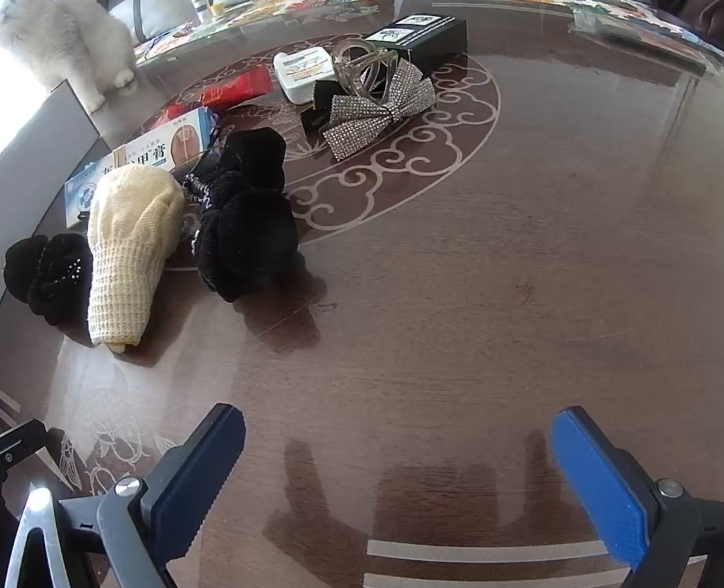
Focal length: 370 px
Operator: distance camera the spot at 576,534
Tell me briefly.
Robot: Close to 0.093 metres.
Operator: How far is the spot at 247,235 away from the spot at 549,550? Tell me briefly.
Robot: Close to 0.162 metres.
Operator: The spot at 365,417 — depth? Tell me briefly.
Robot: Roughly 0.133 metres from the viewpoint.
